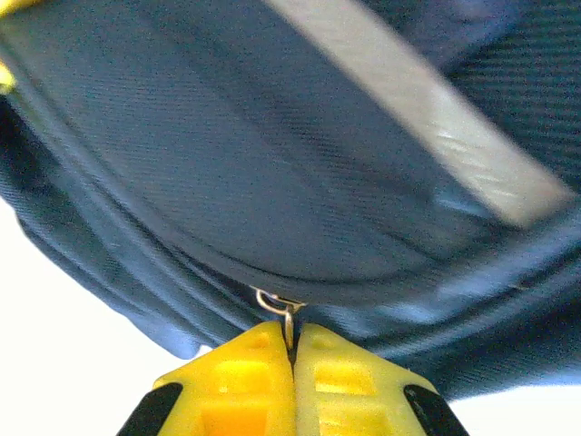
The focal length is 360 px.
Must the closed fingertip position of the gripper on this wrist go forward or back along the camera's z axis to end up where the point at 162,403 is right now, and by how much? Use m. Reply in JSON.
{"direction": "back", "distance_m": 0.036}

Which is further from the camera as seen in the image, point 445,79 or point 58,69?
point 58,69

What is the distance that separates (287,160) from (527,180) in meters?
0.051

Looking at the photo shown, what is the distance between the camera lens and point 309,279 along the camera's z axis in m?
0.092

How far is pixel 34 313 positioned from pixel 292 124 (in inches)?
10.02

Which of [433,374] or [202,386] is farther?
[433,374]

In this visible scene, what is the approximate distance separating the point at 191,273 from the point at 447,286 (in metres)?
0.071

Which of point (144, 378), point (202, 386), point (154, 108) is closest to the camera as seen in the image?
point (202, 386)

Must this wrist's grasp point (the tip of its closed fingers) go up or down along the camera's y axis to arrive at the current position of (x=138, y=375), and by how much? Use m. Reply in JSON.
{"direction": "down", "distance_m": 0.062}

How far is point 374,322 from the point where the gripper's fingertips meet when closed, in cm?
2.2

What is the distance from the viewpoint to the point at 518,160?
0.073 metres

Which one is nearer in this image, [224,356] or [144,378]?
[224,356]

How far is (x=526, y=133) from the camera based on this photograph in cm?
7.3

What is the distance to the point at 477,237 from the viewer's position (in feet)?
0.256

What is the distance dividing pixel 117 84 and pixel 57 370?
0.223 meters

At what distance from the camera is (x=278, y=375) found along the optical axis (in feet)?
0.218

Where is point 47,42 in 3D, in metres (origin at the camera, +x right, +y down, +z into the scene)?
(-0.065, -0.048, 0.096)

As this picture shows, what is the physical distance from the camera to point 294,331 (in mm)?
93

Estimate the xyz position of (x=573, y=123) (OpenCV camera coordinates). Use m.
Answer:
(0.056, -0.019, 0.070)

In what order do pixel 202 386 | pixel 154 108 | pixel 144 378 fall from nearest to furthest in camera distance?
pixel 202 386 < pixel 154 108 < pixel 144 378

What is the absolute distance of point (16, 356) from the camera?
24.6 cm

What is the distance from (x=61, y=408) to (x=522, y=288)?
27.7cm

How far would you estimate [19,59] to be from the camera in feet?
0.322

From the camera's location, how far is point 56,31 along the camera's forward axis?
0.311 ft

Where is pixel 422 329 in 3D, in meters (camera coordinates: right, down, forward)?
(0.035, 0.029, 0.093)

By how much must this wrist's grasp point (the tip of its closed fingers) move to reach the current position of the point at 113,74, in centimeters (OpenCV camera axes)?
(-4.8, -7.2, 0.1)

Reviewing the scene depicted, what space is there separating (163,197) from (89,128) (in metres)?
0.029
